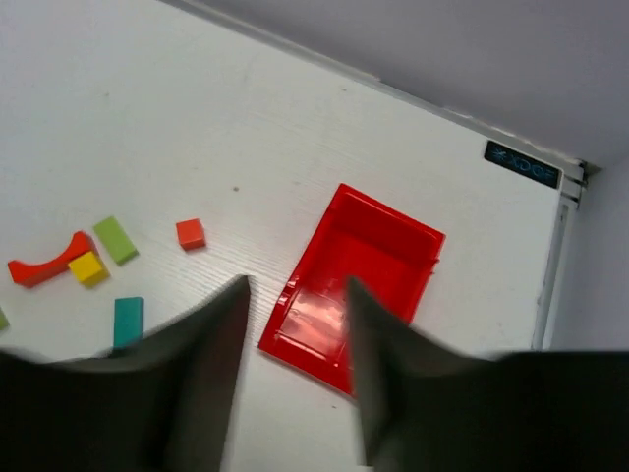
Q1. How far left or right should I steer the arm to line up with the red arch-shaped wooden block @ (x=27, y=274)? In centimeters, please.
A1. 28.2 to the left

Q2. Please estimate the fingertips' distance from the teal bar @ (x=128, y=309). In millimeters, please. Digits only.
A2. 310

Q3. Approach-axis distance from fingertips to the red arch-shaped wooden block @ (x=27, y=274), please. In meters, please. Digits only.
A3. 0.131

